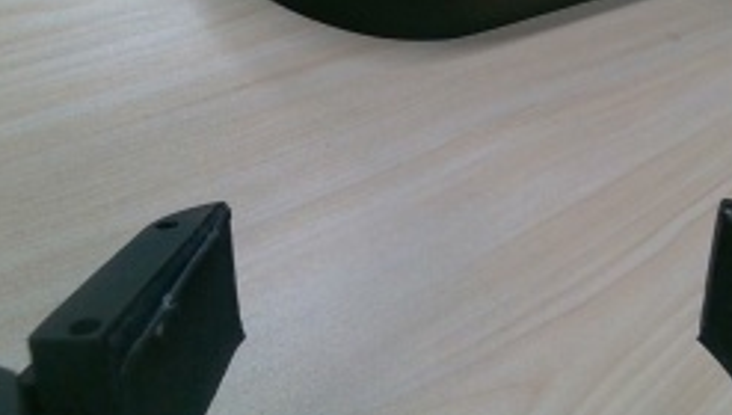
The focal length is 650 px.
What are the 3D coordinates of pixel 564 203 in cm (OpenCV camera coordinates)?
(6.4, -0.1, 20.5)

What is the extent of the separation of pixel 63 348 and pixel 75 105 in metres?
0.134

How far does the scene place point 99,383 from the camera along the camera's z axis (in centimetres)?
6.7

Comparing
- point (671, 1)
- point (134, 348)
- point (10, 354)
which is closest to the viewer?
point (134, 348)

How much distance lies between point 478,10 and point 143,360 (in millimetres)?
191

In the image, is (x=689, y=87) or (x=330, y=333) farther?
(x=689, y=87)

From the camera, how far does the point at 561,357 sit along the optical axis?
0.174 m

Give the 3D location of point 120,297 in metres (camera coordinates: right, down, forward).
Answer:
(-0.027, 0.010, 0.074)

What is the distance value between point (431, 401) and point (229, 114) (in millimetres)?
101

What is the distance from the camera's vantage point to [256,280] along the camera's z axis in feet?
0.549

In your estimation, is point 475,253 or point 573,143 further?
point 573,143

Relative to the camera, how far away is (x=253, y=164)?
7.32 inches

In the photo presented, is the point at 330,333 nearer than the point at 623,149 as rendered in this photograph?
Yes

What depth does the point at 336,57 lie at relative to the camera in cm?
21.7

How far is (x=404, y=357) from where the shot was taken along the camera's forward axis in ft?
0.538

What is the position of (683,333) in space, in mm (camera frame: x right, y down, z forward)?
(95, 38, 187)

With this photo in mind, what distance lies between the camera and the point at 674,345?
0.184 m

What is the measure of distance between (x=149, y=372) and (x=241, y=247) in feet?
0.322

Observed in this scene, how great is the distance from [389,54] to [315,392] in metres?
0.121

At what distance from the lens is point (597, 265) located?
0.194 metres

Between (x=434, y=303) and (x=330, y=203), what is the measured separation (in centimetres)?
4.1

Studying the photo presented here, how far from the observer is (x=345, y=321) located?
0.166 metres

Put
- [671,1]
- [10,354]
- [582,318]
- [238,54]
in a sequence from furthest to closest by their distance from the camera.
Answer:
[671,1], [238,54], [582,318], [10,354]
